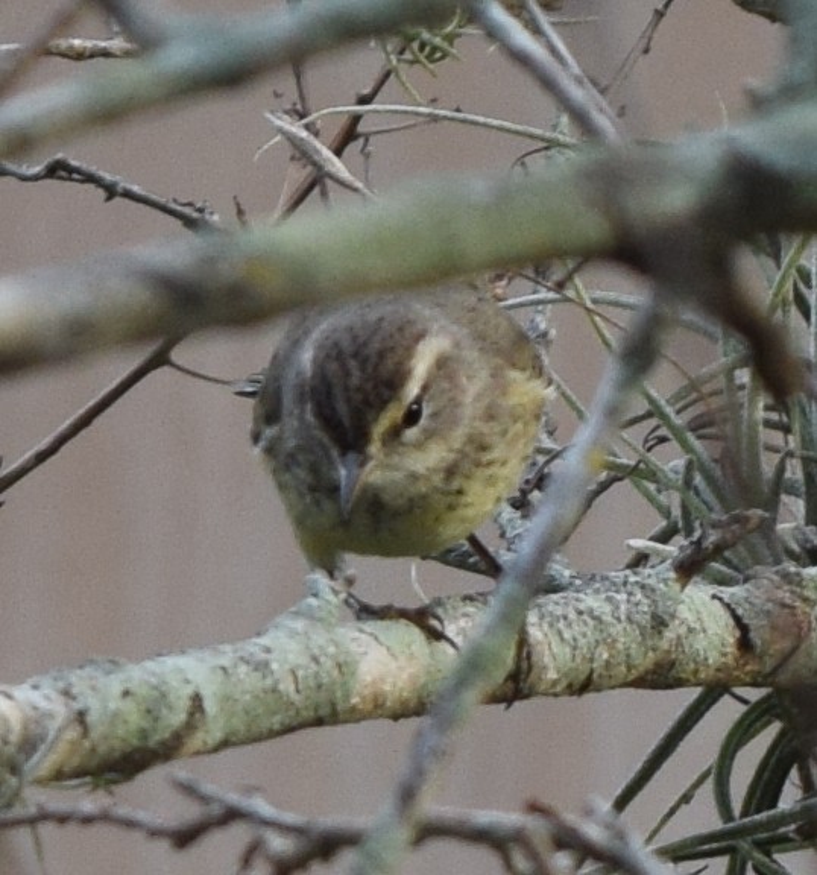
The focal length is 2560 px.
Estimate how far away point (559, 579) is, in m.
0.387
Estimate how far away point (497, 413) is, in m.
0.457
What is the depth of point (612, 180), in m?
0.203
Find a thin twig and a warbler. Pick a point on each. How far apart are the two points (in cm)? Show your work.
Thin twig: at (447, 116), depth ≈ 40.8 cm
Warbler: at (397, 423), depth ≈ 43.6 cm
Difference across the image ≈ 4.9 cm
Depth difference = 43.6 - 40.8 = 2.8 cm
Total distance = sqrt(difference across the image^2 + depth difference^2) = sqrt(4.9^2 + 2.8^2) = 5.6 cm
